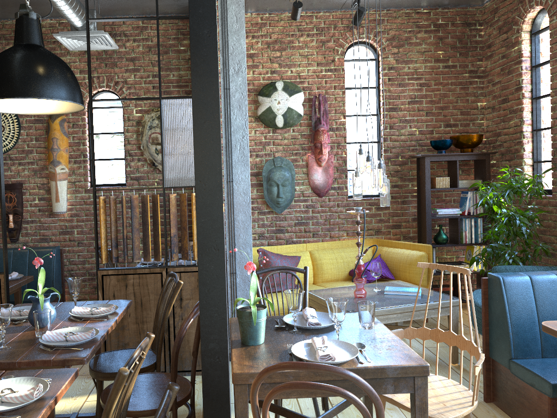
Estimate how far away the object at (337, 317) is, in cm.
206.3
